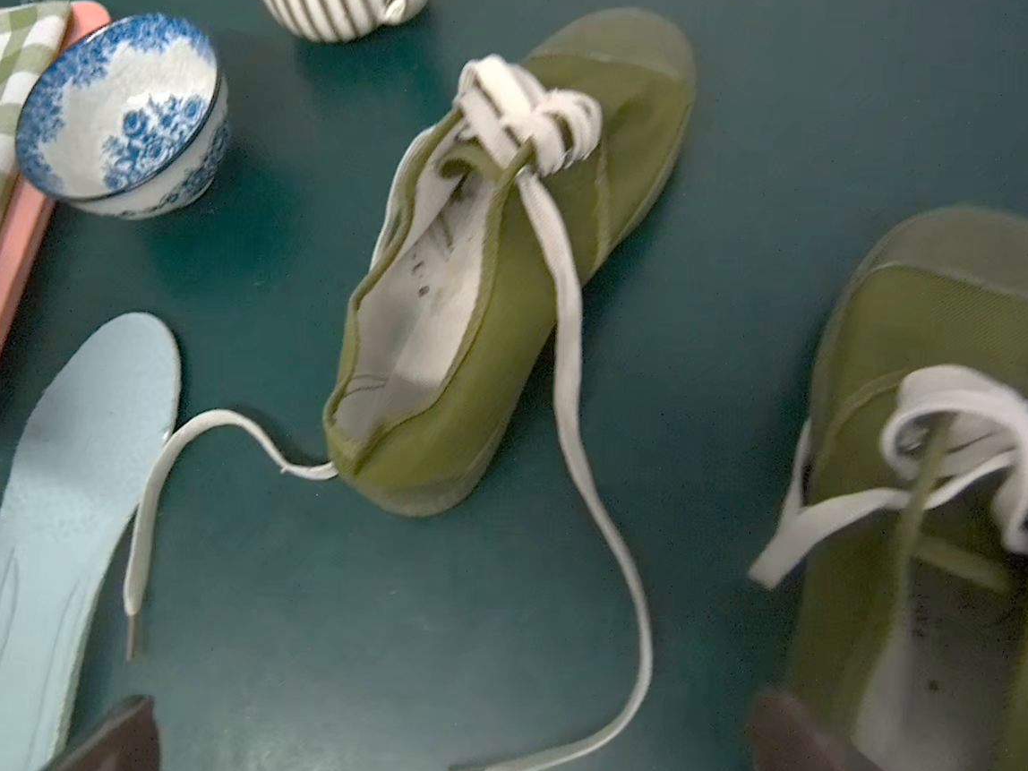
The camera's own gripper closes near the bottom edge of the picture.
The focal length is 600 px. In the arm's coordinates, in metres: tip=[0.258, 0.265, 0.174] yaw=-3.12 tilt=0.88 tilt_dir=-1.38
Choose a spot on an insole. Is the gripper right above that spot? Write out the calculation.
Insole: at (98, 428)
Where the gripper would land: (523, 693)
Offset right in the image ≈ -0.223 m
Offset up in the image ≈ 0.117 m
Image right, in the arm's axes = (cos(yaw), sin(yaw)) = (cos(-3.12), sin(-3.12)) = (-1.000, -0.022)
Image up, in the arm's axes = (-sin(yaw), cos(yaw)) = (0.022, -1.000)
Move = offset right × image right + offset up × image up = -0.223 × (-1.000, -0.022) + 0.117 × (0.022, -1.000) = (0.226, -0.112) m
Target = tip + move = (0.258, 0.265) + (0.226, -0.112) = (0.484, 0.153) m
Length of the move = √(0.226² + (-0.112)²) = 0.252 m
Lined up (within 0.02 m)? 0.252 ≥ 0.02, so no
